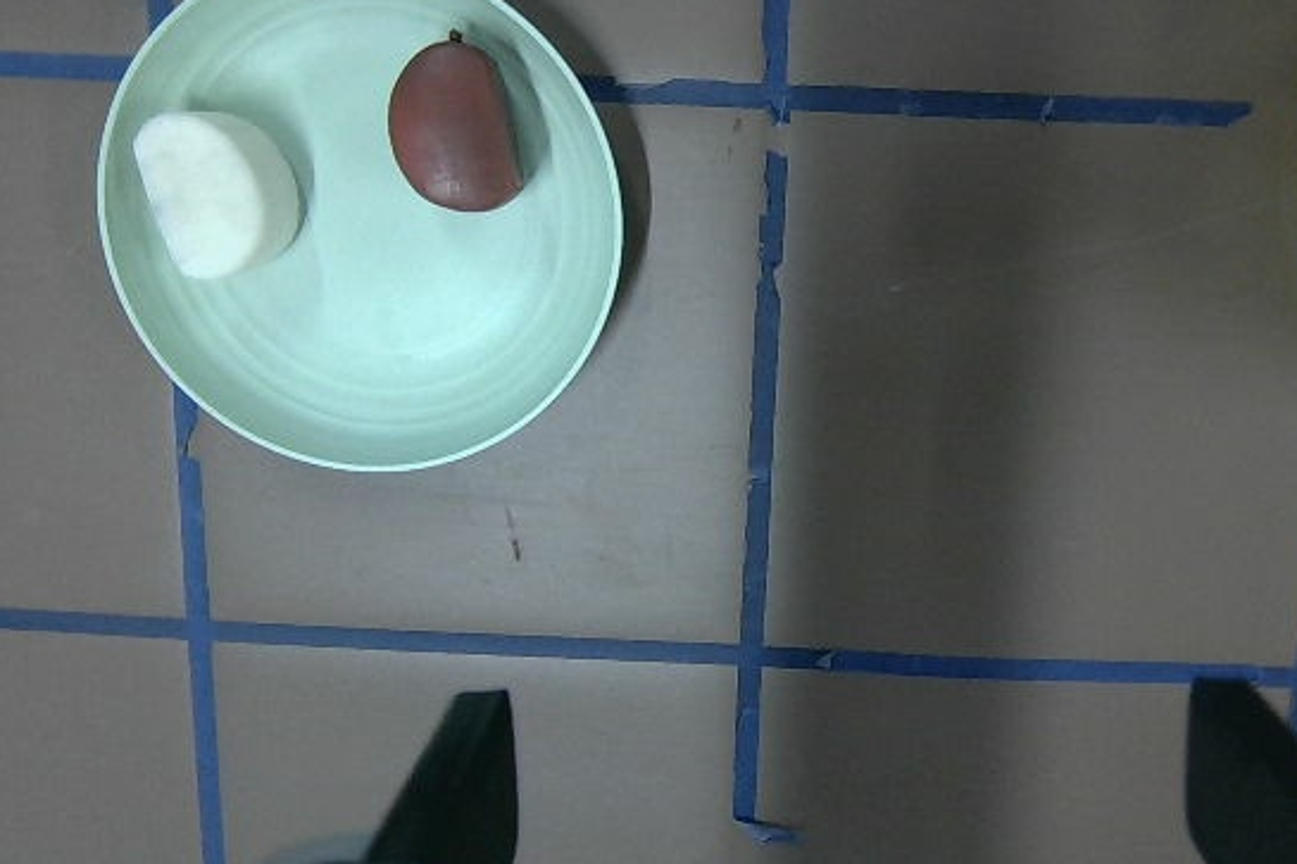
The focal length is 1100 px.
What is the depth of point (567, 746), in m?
0.49
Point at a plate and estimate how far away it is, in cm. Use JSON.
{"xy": [410, 329], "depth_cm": 45.0}
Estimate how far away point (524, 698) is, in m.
0.49
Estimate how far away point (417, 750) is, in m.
0.49
